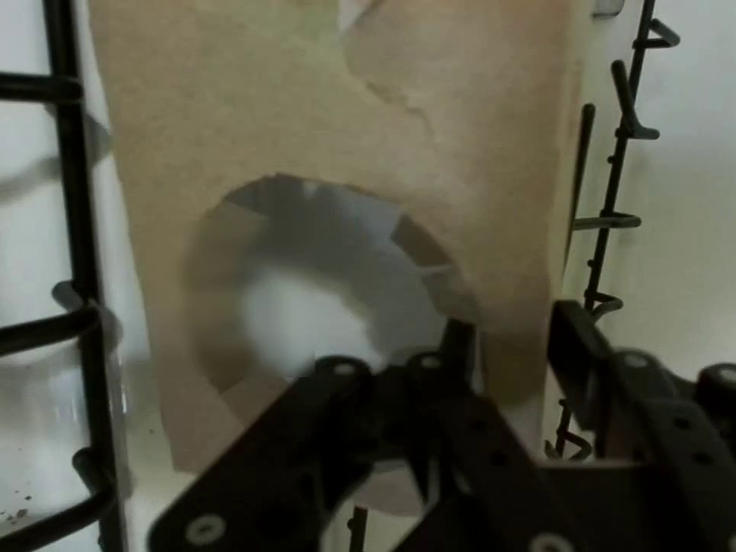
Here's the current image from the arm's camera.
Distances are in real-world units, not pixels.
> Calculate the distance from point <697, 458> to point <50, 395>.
6.8 in
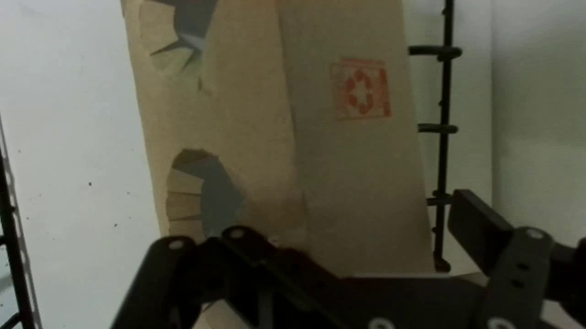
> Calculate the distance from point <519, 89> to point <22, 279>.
16.3 in
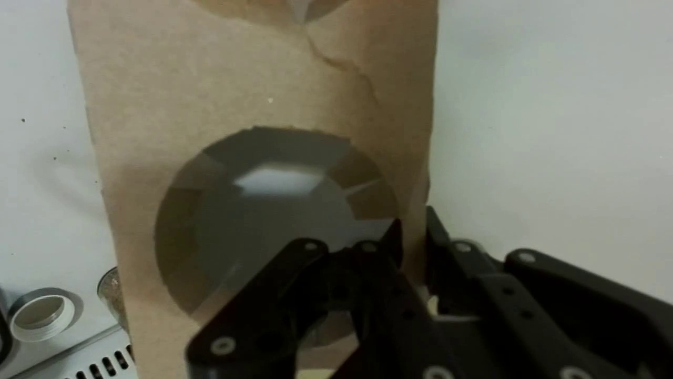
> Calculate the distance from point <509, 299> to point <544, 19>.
17.6 in
